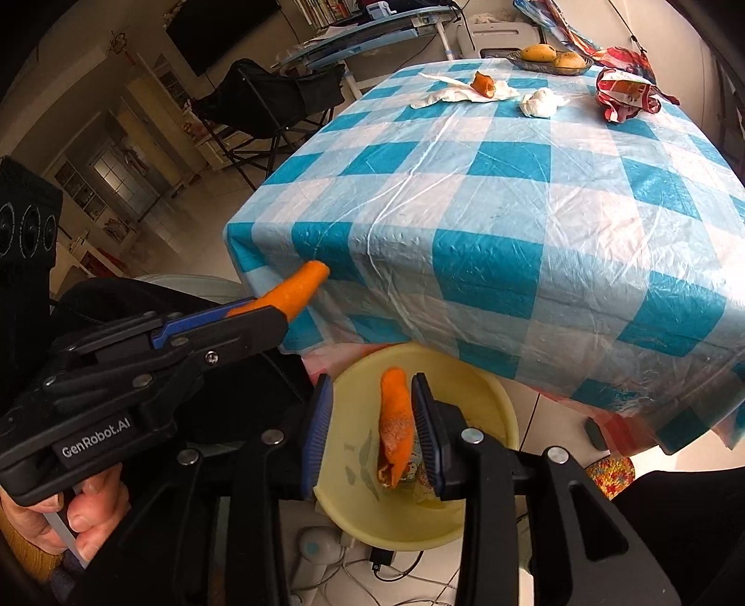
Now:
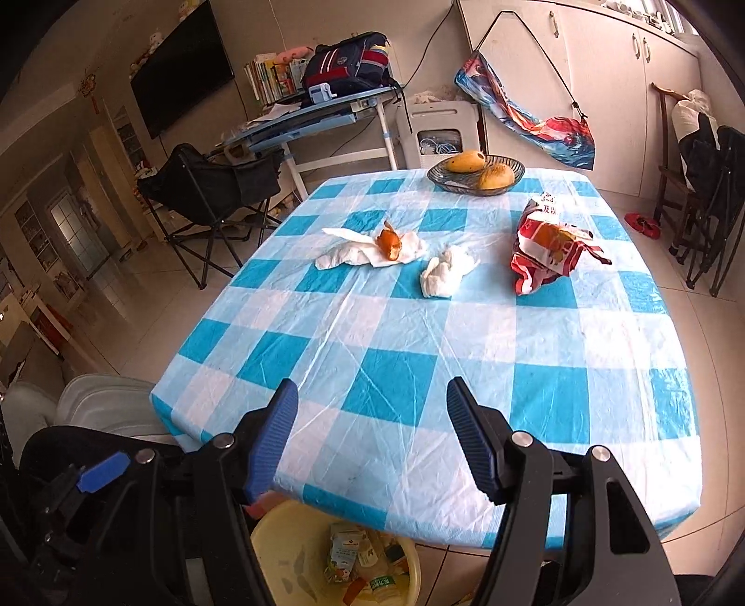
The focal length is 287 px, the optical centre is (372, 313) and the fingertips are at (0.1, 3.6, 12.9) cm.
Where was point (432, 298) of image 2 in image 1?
[533, 117]
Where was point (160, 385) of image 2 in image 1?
[239, 213]
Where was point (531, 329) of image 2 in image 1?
[625, 142]
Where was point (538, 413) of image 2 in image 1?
[652, 189]
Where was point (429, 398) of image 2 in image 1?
[553, 167]
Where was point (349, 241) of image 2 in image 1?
[446, 84]
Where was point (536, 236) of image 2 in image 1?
[614, 87]
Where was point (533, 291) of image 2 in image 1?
[620, 123]
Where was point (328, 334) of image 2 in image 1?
[438, 137]
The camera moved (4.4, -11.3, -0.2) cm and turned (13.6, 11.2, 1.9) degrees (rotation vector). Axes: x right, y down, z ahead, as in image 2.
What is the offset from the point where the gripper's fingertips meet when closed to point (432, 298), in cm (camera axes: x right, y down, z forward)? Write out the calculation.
Same point in image 1: (533, 117)
Lens distortion: too large to triangulate
Depth ≈ 23.8 cm
Right of the camera = (x − centre x) × depth ÷ focal length = (432 − 372) × 23.8 ÷ 287 = 5.0 cm
Down from the camera = (y − centre y) × depth ÷ focal length = (298 − 313) × 23.8 ÷ 287 = -1.2 cm
Offset = (right, down, depth) − fingertips = (5.0, -1.2, 23.8) − (0.1, 3.6, 12.9) = (4.9, -4.8, 10.9) cm
Is that point where the fingertips would close? no
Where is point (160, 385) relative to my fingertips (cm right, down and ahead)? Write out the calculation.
Same point in image 1: (239, 213)
Lens distortion: too large to triangulate
Depth ≈ 24.0 cm
Right of the camera ≈ -22.9 cm
Down from the camera ≈ 7.7 cm
Offset = (right, down, depth) − fingertips = (-22.9, 7.7, 24.0) − (0.1, 3.6, 12.9) = (-23.0, 4.1, 11.1) cm
Is that point where the fingertips would close? no
